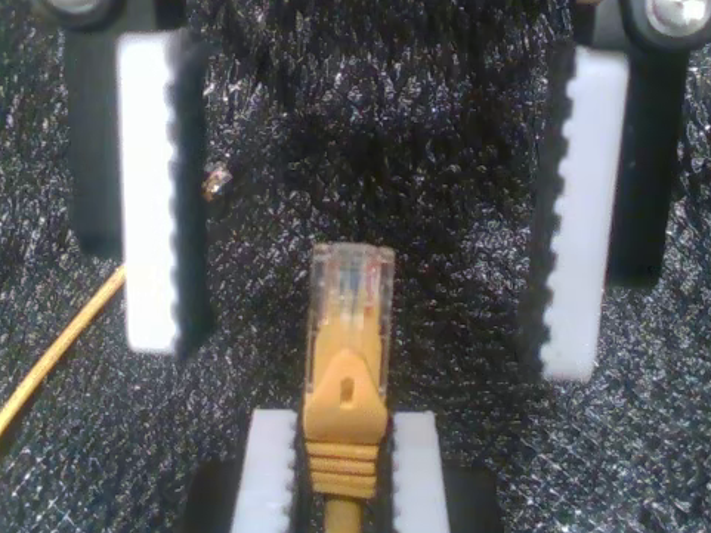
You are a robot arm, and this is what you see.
Need depth of pixel 18,285 from the camera. I need it in inches. Number only.

16.6

Tell me if pixel 436,9 is beyond 30 inches from the camera. True or false?

false

What is the depth value of pixel 695,185? I need it in inches. Number only.

15.5

